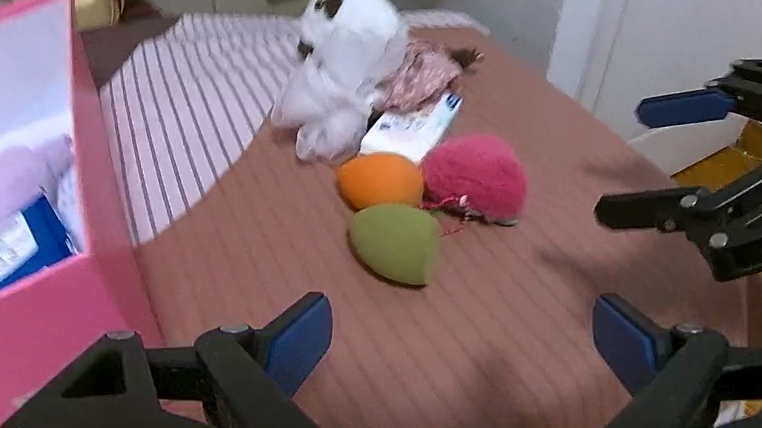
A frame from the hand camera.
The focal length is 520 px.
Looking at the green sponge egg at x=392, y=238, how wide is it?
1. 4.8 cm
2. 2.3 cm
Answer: 1
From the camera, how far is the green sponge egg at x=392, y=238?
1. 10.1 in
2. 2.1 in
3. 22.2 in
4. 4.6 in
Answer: 1
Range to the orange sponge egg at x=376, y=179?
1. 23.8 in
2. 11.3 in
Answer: 2
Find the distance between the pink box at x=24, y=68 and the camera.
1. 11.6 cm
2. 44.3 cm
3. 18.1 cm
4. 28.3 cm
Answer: 4
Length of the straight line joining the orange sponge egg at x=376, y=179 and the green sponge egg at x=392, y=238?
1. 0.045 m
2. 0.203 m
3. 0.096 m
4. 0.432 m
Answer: 1
